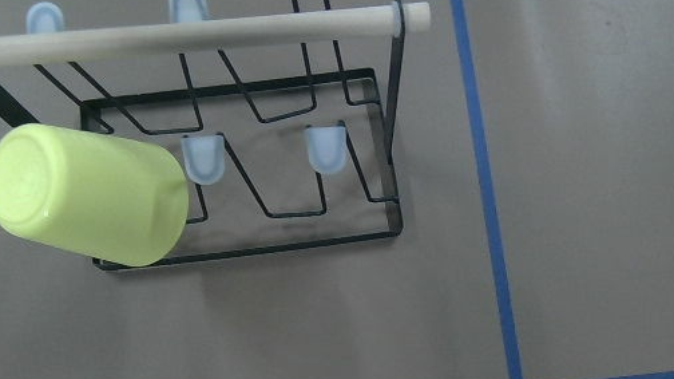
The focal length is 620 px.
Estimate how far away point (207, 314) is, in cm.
45.7
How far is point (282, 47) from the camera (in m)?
0.50
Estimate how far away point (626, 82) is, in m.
0.49
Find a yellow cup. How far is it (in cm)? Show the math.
Position in the image: (100, 196)
Endpoints: (72, 251), (101, 135)
Size in pixels = √((101 - 72)² + (251 - 135)²) = 120 px
Physical size ≈ 6.3 cm
Distance from the camera = focal length · physical size / size in pixels = 620 · 6.3 / 120 = 32.5 cm
